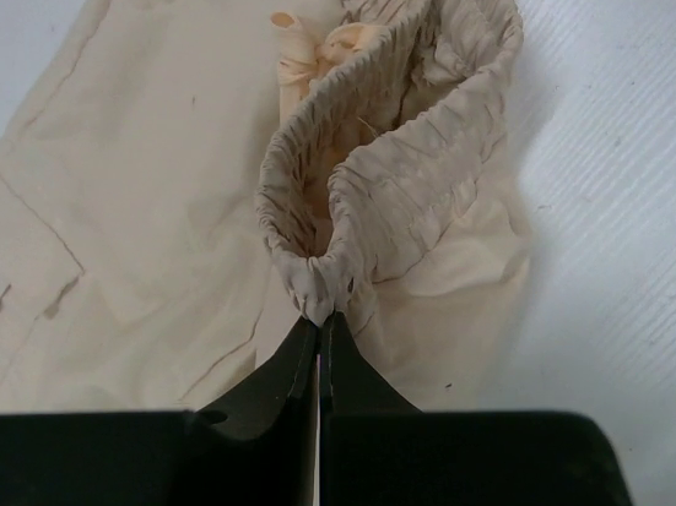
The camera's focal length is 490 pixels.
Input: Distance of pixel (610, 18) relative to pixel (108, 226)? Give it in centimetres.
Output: The direct distance between pixel (108, 226) and pixel (610, 18) works out to 31.0 centimetres.
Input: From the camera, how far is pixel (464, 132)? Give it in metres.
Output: Pixel (464, 132) appears at a camera distance of 0.198 metres.
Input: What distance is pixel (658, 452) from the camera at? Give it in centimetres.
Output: Pixel (658, 452) has a depth from the camera of 21.3 centimetres.
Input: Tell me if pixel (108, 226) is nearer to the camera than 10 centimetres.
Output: no
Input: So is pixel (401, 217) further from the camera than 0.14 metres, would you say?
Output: yes
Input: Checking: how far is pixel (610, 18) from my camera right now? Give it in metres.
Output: From the viewpoint of this photo, pixel (610, 18) is 0.196 metres away.
